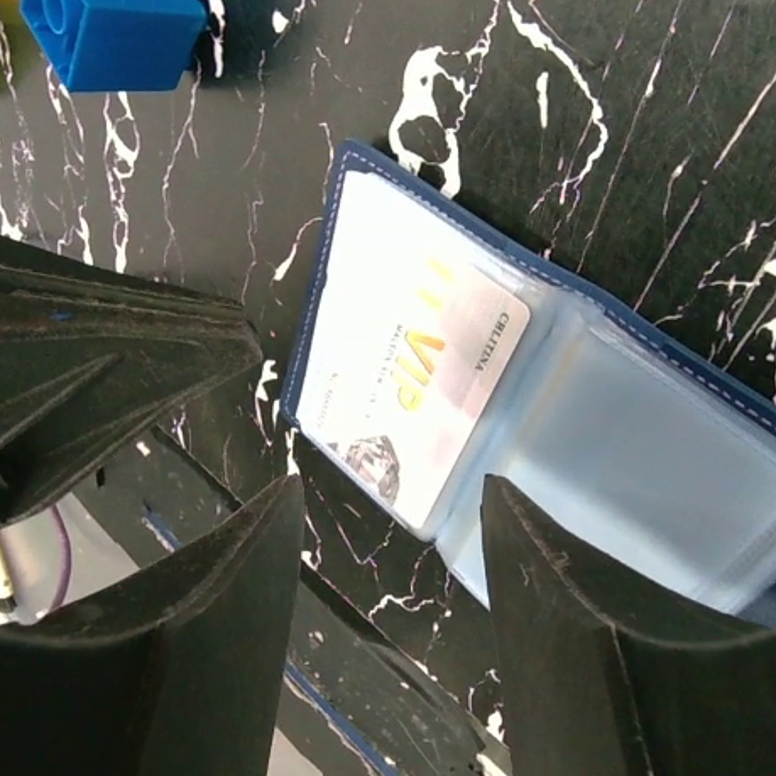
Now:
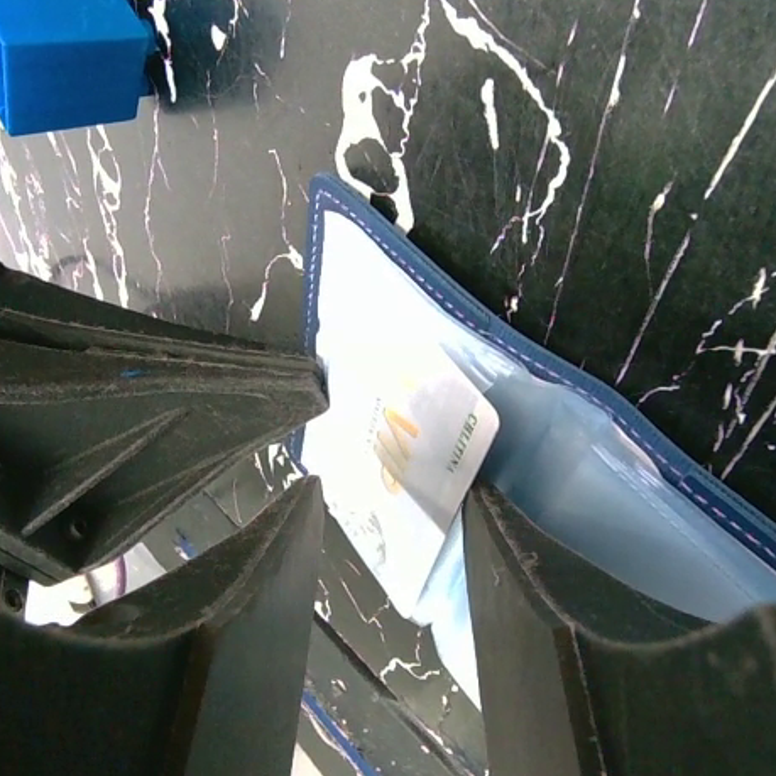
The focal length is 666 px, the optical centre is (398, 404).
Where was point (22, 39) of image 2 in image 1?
[104, 3]
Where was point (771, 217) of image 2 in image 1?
[763, 182]
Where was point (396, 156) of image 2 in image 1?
[450, 131]
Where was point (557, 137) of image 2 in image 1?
[598, 120]
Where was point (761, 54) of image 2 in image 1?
[763, 65]
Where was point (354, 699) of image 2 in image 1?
[332, 648]
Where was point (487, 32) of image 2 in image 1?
[547, 35]
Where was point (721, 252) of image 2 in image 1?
[723, 209]
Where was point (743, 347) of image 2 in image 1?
[734, 281]
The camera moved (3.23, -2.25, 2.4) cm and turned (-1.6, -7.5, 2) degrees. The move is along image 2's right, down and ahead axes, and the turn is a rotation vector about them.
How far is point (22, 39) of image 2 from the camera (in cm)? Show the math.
In image 1: (104, 3)
Lens distortion: small
With the camera's turn undone = (104, 3) rotated by (1.6, 7.5, -2) degrees = (186, 6)
Disparity in x = 186 - 22 = 164 px
Pixels from centre = 186 - 398 = -212 px
Depth = (focal length * move right - pixels from centre * move ahead) / disparity = (666 * 3.23 - (-212) * 2.4) / 164 = (2151.18 - (-508.8)) / 164 = 2659.98 / 164 = 16.2 cm
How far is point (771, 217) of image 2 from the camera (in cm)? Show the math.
In image 1: (763, 182)
Lens distortion: small
With the camera's turn undone = (763, 182) rotated by (1.6, 7.5, -2) degrees = (881, 125)
Disparity in x = 881 - 771 = 110 px
Pixels from centre = 881 - 398 = 483 px
Depth = (focal length * move right - pixels from centre * move ahead) / disparity = (666 * 3.23 - 483 * 2.4) / 110 = (2151.18 - 1159.2) / 110 = 991.98 / 110 = 9.0 cm
